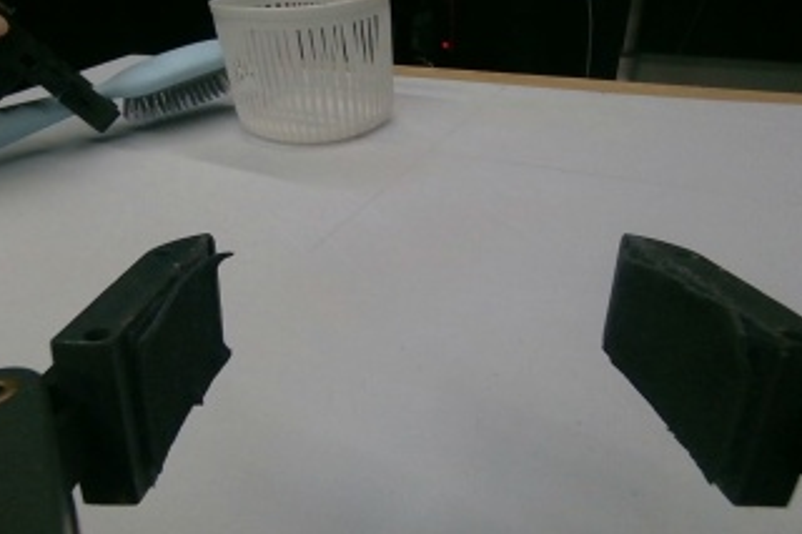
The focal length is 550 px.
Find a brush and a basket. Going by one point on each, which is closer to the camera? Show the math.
Brush: at (174, 81), depth ≈ 42.9 cm
Basket: at (307, 33), depth ≈ 34.2 cm
Depths: 34.2 < 42.9
Closer: basket
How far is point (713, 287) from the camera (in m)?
0.080
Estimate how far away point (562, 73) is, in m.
1.700
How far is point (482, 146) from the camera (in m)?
0.366
